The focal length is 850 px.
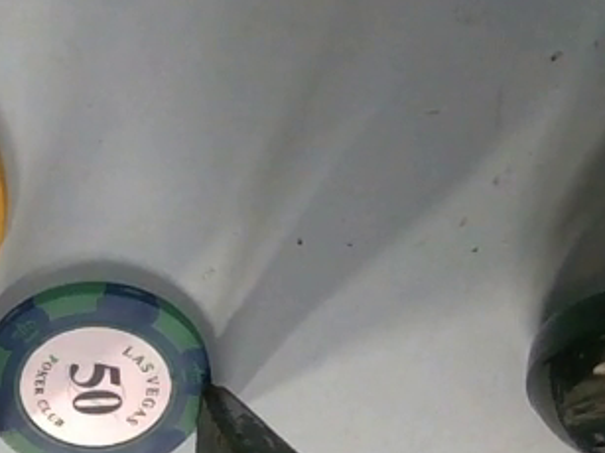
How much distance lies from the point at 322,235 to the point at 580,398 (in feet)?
0.15

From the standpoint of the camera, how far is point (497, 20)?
5.06 inches

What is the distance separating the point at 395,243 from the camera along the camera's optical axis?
0.14 metres

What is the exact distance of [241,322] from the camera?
0.14 metres

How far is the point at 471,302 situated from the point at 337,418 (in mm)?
31

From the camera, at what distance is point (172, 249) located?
133 mm

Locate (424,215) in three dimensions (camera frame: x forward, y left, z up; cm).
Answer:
(14.1, -1.8, 0.1)

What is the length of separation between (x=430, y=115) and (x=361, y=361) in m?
0.04

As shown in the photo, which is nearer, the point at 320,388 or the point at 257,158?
the point at 257,158

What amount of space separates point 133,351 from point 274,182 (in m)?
0.04

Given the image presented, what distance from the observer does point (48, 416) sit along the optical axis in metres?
0.14

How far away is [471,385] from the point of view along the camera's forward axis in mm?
159

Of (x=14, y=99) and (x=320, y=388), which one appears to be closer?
(x=14, y=99)

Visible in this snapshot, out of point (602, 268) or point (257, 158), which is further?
point (602, 268)

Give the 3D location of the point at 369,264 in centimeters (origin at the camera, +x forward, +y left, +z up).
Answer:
(14.3, -1.0, -0.6)

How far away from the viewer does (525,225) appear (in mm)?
145

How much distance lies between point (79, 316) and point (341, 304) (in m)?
0.04

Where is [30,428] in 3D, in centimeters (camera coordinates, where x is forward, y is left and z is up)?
(13.7, 4.6, -3.4)

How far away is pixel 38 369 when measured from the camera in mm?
133

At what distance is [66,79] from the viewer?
4.62 inches
